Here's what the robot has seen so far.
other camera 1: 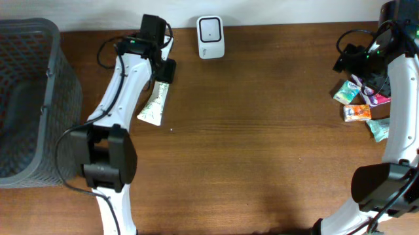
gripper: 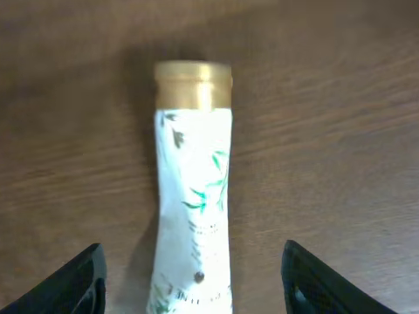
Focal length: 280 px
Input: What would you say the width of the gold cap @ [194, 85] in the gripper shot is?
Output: 2.7 cm
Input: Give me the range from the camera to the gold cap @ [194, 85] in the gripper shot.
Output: 15.8 cm
